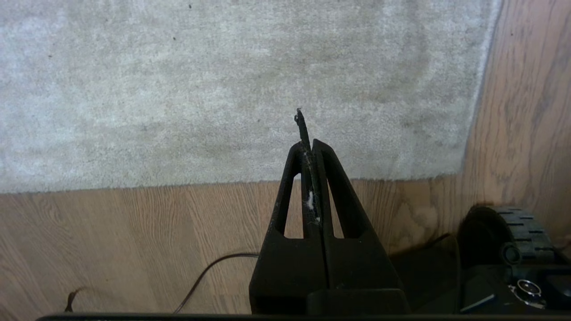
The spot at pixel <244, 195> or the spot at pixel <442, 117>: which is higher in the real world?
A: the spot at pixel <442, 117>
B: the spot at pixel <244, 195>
A: the spot at pixel <442, 117>
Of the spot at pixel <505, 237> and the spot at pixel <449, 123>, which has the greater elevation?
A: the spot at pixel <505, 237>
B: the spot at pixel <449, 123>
A: the spot at pixel <505, 237>
